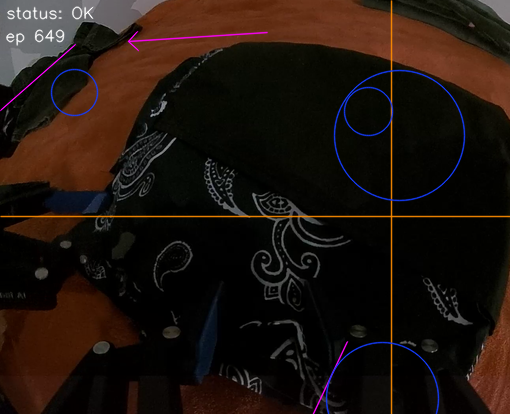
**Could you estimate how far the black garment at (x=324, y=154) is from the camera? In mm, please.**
Roughly 118 mm.

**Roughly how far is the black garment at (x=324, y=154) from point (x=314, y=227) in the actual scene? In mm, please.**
Roughly 38 mm.

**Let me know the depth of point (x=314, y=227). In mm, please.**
Roughly 109 mm.

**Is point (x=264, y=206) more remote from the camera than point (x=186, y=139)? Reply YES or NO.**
NO.

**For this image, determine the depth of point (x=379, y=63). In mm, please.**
Roughly 127 mm.

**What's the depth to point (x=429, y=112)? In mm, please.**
Roughly 106 mm.

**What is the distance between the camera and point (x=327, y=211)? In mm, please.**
Roughly 108 mm.

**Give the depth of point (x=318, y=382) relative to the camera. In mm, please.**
Roughly 81 mm.

